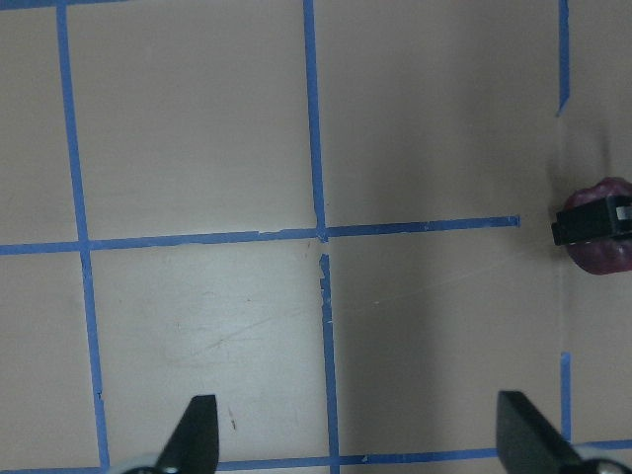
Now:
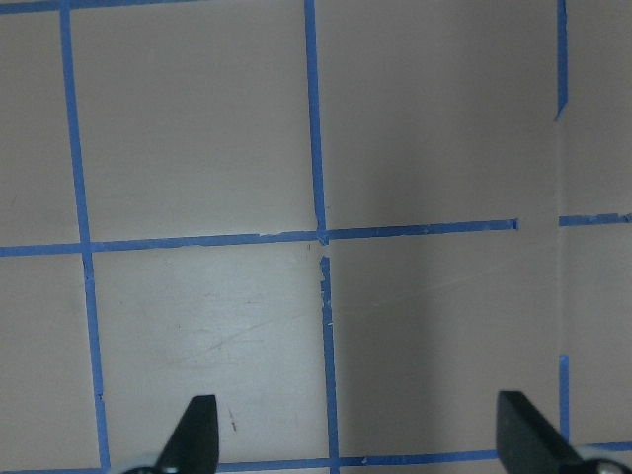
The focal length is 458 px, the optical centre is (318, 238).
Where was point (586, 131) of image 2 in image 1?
[587, 127]
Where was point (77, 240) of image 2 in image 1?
[75, 238]
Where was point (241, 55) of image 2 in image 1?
[239, 51]
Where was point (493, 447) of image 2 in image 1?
[493, 446]
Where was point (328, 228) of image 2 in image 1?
[327, 225]
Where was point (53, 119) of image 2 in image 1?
[51, 117]
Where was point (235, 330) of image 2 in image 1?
[234, 328]
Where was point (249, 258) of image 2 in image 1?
[248, 256]
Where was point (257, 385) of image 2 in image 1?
[256, 384]
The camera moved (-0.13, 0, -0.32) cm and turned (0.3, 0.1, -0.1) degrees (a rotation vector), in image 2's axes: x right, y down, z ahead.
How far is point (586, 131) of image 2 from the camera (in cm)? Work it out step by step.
In image 1: (587, 127)
Lens distortion: small
With the camera's turn undone = (587, 127) rotated by (-0.3, -0.1, 0.1) degrees = (586, 130)
Shift in y = 130 - 131 = -1 px, too small to triangulate
Depth ~ 44.9 cm
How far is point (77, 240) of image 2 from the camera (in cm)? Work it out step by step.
In image 1: (75, 238)
Lens distortion: small
With the camera's turn undone = (75, 238) rotated by (-0.3, -0.1, 0.1) degrees = (74, 240)
Shift in x = 74 - 77 = -3 px, too small to triangulate
Depth ~ 46.4 cm
